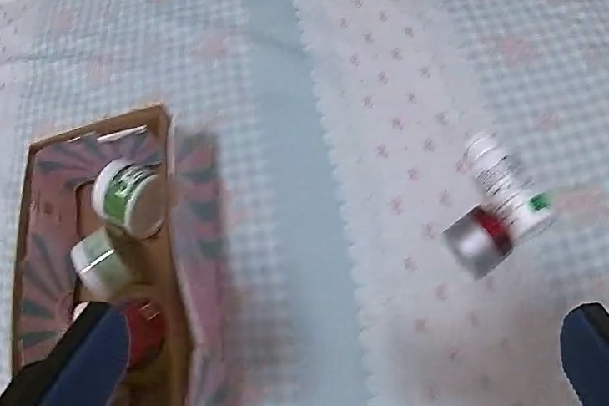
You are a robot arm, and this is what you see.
**Question:** I'd like to know the width of the white bottle. Measure in centimeters.
**Answer:** 4.5 centimetres

